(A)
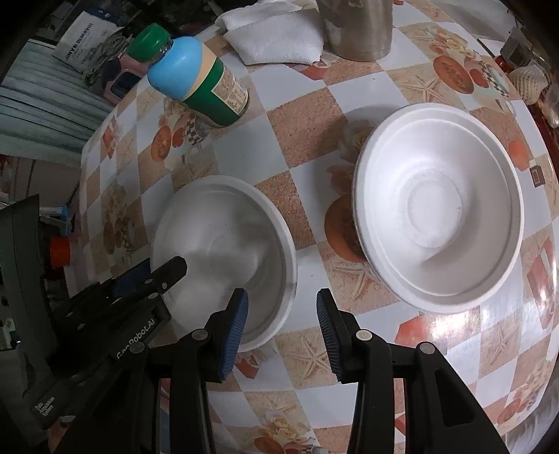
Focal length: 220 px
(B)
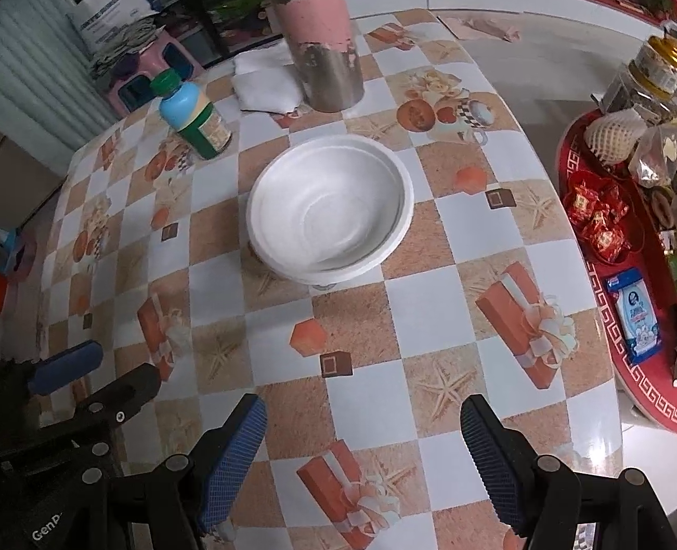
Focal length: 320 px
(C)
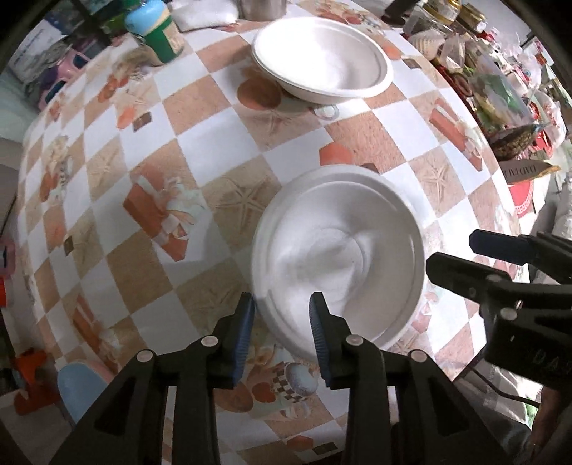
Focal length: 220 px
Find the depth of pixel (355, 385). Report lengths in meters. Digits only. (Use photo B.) 0.241
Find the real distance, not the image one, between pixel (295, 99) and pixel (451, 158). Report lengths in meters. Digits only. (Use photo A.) 0.144
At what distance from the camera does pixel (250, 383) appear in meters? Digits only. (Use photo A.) 0.189
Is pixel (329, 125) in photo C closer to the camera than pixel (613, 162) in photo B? Yes.
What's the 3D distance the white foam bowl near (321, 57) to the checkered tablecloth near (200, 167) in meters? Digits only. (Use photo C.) 0.185
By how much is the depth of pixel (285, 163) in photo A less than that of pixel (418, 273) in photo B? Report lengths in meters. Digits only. 0.085
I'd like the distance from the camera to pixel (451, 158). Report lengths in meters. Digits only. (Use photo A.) 0.116
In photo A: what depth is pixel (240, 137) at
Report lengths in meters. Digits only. 0.187
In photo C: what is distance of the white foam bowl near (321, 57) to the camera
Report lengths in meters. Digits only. 0.179
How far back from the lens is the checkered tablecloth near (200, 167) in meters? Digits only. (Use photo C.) 0.180
